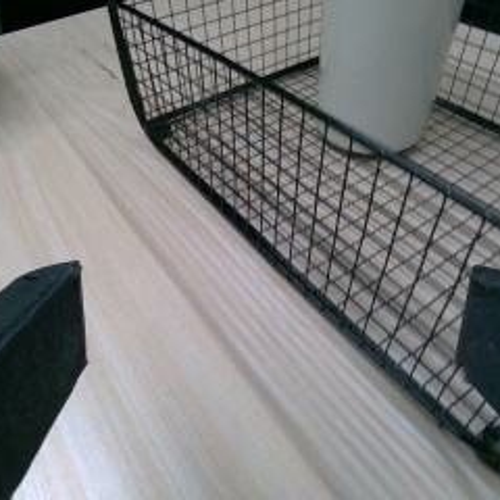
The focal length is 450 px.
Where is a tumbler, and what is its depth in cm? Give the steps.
Pixel: (384, 63)
Endpoints: (318, 70), (441, 76)
Apparent size = sqrt((441 - 318)^2 + (76 - 70)^2) = 123 px
Physical size: about 7.5 cm
Distance = focal length * physical size / apparent size = 450 * 7.5 / 123 = 27.4 cm
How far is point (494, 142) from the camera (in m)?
0.320
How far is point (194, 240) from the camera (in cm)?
27.6
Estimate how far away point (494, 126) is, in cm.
32.9
